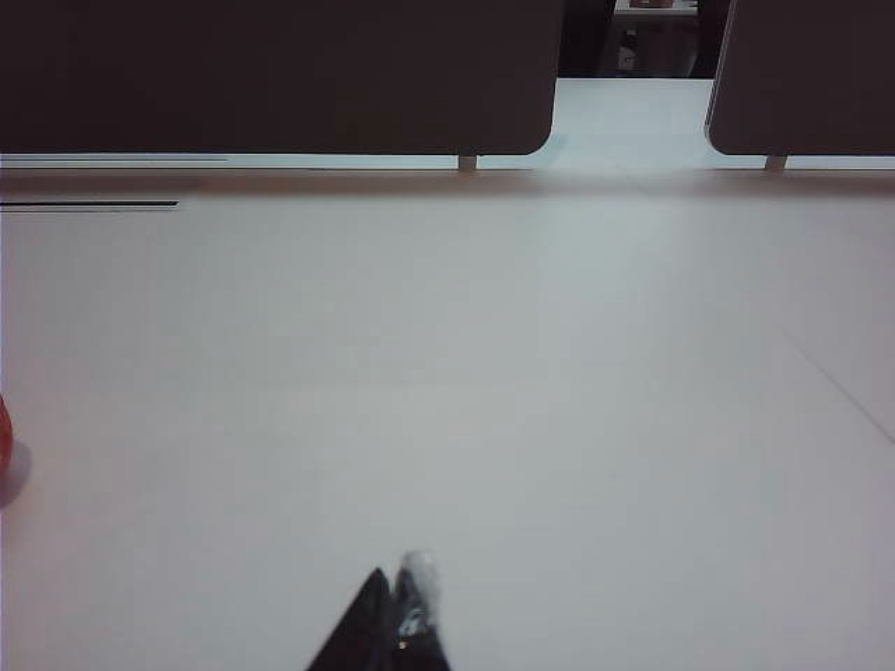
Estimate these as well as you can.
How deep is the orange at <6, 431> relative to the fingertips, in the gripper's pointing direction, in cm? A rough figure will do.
Looks like 18 centimetres.
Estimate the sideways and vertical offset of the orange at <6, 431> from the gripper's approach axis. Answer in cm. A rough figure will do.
Move 22 centimetres to the left and 13 centimetres down.
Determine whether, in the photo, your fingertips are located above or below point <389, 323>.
In the photo, the fingertips are below point <389, 323>.
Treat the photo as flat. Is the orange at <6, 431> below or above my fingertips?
In the photo, the orange at <6, 431> is above the fingertips.
